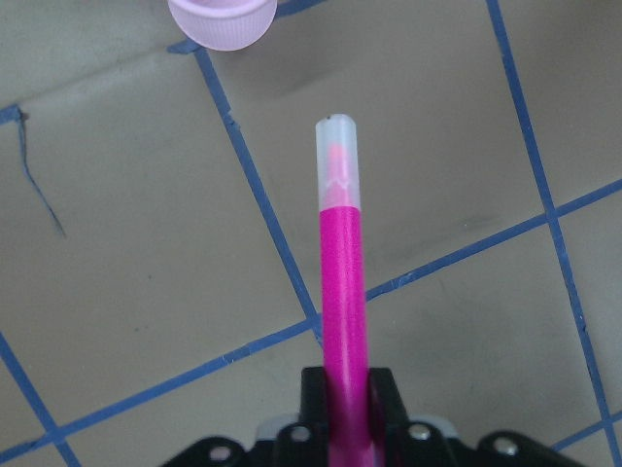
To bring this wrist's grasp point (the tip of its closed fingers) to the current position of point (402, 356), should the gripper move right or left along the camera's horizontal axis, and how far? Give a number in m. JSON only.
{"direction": "right", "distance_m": 0.072}

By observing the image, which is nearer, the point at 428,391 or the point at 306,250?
the point at 306,250

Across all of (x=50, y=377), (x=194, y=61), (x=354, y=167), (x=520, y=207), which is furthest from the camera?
(x=520, y=207)

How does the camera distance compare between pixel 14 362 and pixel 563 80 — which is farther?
pixel 563 80

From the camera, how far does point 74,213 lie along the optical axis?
1.167 feet

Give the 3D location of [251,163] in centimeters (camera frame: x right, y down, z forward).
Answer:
(-5.0, -5.7, 36.9)

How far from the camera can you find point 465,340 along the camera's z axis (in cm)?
42.9

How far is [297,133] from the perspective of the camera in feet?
1.217

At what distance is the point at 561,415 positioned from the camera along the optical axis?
0.462 m

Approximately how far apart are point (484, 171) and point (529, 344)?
178 millimetres

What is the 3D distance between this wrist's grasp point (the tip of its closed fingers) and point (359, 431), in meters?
0.019

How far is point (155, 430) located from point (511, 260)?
1.170ft

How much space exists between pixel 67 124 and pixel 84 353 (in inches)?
7.34

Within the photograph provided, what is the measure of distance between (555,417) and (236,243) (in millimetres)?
370

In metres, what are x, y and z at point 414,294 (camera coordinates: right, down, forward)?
(0.093, 0.055, 0.412)

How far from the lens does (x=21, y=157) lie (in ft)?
1.123

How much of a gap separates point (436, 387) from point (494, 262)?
0.132 m

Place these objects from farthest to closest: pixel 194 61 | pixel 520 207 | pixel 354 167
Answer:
pixel 520 207
pixel 194 61
pixel 354 167

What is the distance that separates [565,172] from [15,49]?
18.28 inches

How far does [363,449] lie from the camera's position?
141 millimetres

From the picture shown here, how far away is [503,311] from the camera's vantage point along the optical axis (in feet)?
1.410

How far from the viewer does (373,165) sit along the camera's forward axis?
0.385 m

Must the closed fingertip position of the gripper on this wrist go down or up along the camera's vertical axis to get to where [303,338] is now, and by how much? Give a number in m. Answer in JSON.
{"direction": "down", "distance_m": 0.036}

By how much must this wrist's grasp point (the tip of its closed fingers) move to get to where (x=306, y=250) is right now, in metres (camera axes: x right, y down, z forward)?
(-0.017, -0.043, 0.230)

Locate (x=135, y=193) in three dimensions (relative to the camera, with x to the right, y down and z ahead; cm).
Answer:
(-14.1, -3.2, 36.0)

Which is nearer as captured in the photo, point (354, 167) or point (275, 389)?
point (354, 167)

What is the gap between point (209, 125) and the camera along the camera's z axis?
0.359 metres
